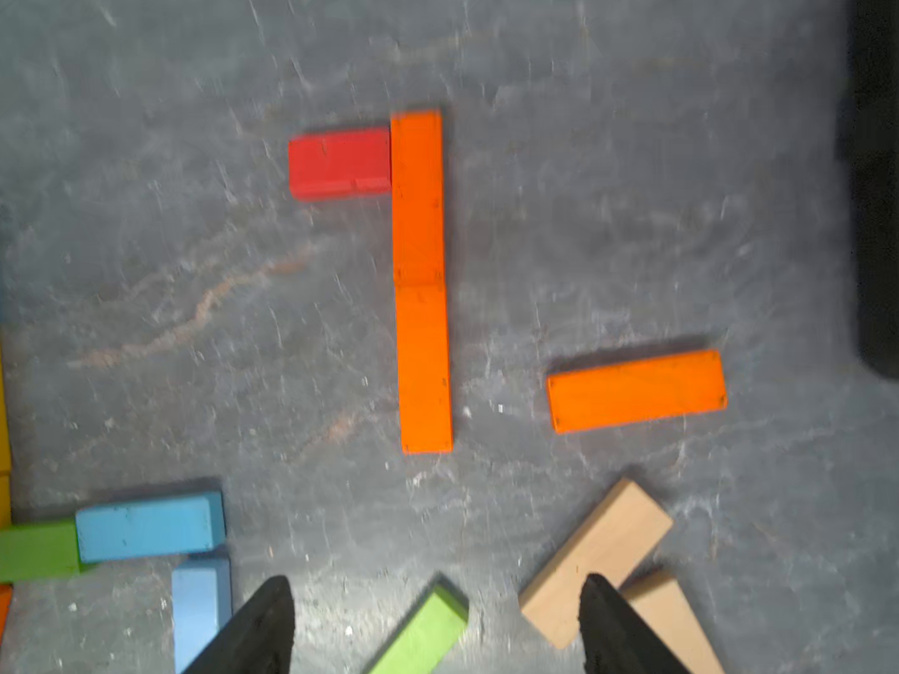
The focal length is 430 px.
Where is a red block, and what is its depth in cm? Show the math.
Pixel: (339, 162)
Endpoints: (289, 169), (389, 159)
Size in the image = √((389 - 289)² + (169 - 159)²) = 100 px
Real size ≈ 6.0 cm
Depth = focal length × real size / size in the image = 430 × 6.0 / 100 = 25.8 cm
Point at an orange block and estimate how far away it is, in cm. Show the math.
Pixel: (641, 390)
Endpoints: (550, 405), (722, 378)
Size in the image = √((722 - 550)² + (405 - 378)²) = 174 px
Real size ≈ 9.1 cm
Depth = focal length × real size / size in the image = 430 × 9.1 / 174 = 22.5 cm
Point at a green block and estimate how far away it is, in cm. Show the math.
Pixel: (437, 624)
Endpoints: (392, 641), (431, 672)
Size in the image = √((431 - 392)² + (672 - 641)²) = 50 px
Real size ≈ 2.7 cm
Depth = focal length × real size / size in the image = 430 × 2.7 / 50 = 23.2 cm
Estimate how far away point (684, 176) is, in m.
0.244
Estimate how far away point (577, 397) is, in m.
0.234
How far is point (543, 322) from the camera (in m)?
0.251
